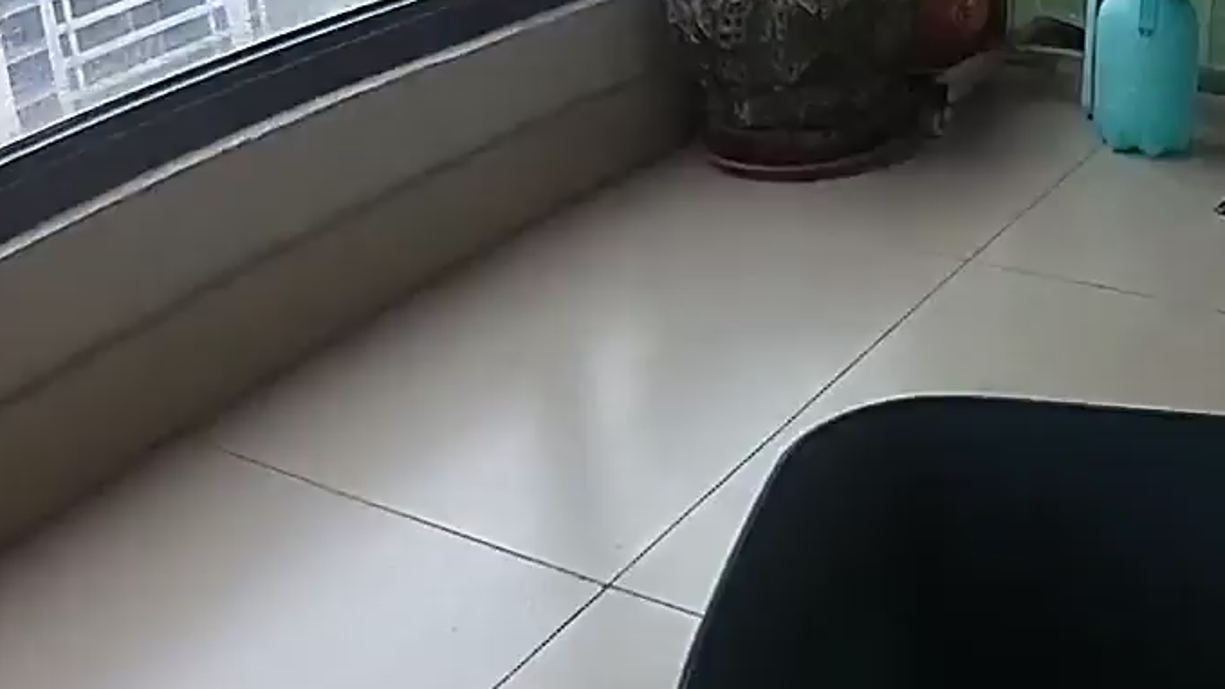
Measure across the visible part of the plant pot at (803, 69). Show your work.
Real size ≈ 27.3 cm
Opposite edges: (695, 77), (920, 43)
Size in pixels = √((920 - 695)² + (77 - 43)²) = 228 px
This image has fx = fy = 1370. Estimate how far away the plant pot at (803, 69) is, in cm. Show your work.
Distance = focal length · real size / size in pixels = 1370 · 27.3 / 228 = 164.0 cm
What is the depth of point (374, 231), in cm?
127.2
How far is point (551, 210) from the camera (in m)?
1.499
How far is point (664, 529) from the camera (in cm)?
94.4
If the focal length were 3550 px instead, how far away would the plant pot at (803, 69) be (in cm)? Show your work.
Distance = focal length · real size / size in pixels = 3550 · 27.3 / 228 = 425.1 cm
